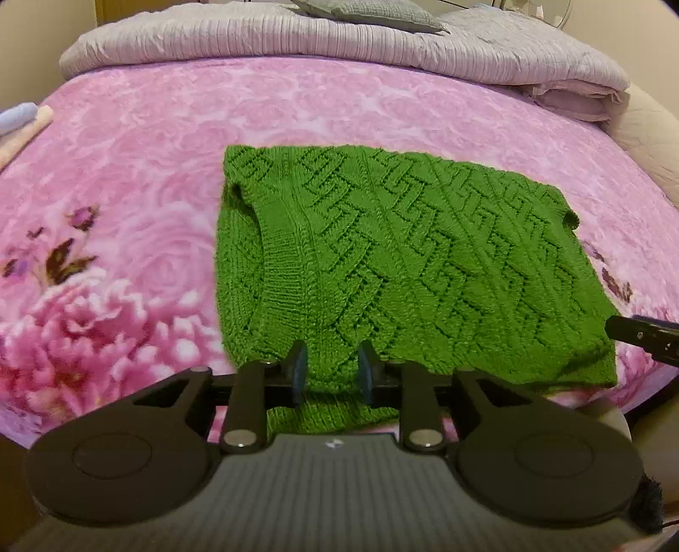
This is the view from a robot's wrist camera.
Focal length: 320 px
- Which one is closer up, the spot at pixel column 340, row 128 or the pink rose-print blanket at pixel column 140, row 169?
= pink rose-print blanket at pixel column 140, row 169
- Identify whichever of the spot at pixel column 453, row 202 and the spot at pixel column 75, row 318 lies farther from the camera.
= spot at pixel column 453, row 202
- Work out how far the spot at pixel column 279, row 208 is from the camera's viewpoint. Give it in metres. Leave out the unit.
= 0.244
